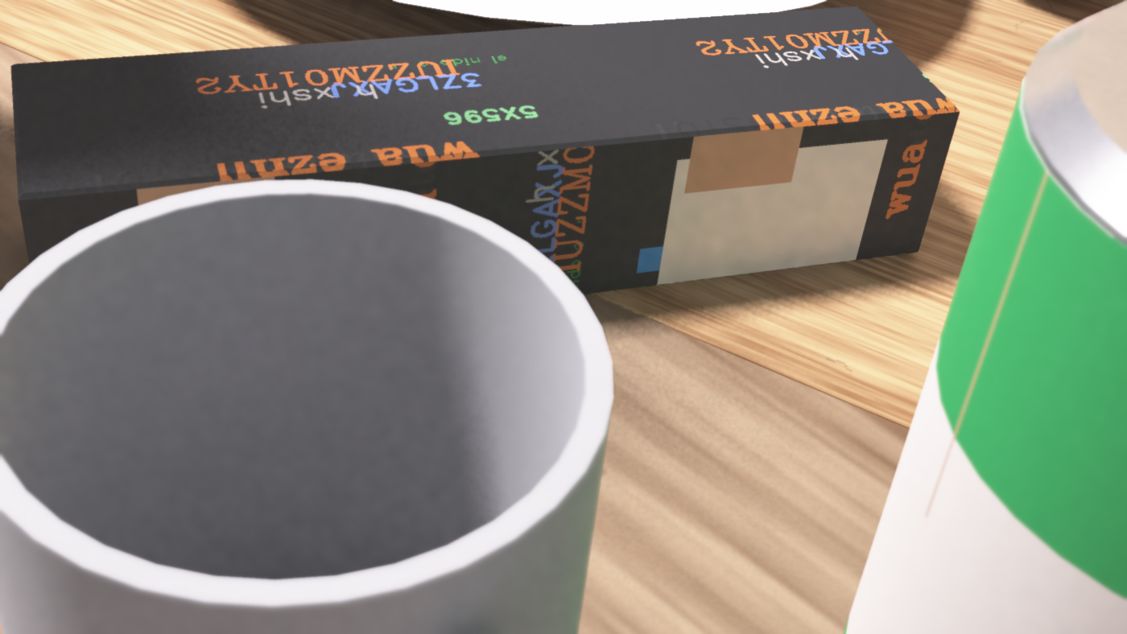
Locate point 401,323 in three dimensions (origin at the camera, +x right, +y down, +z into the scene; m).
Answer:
(-0.022, 0.001, 0.193)

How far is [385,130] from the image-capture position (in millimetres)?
269

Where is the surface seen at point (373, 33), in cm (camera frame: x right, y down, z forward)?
(-4.9, -7.3, 37.5)

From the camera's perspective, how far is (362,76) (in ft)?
0.931

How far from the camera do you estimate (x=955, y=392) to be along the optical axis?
0.169 m

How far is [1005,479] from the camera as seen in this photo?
0.160m

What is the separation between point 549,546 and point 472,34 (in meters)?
0.176

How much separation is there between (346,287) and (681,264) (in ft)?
0.393

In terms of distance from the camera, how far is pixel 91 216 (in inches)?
9.81

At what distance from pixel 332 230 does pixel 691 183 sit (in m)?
0.115

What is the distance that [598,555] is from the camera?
0.793ft

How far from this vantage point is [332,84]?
28.0cm

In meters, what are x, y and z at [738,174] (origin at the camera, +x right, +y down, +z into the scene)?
(0.035, -0.028, 0.288)

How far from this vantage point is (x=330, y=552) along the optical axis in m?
0.223

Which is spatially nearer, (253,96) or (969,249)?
(969,249)

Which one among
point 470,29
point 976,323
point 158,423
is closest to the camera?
point 976,323

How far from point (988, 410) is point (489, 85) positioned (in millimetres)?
149

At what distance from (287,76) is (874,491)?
0.444 ft

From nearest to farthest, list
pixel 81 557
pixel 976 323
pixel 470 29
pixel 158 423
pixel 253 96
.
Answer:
pixel 81 557
pixel 976 323
pixel 158 423
pixel 253 96
pixel 470 29

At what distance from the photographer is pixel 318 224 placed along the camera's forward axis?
0.185 meters

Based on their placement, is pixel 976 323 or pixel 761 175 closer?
pixel 976 323

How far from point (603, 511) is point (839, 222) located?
0.092 meters
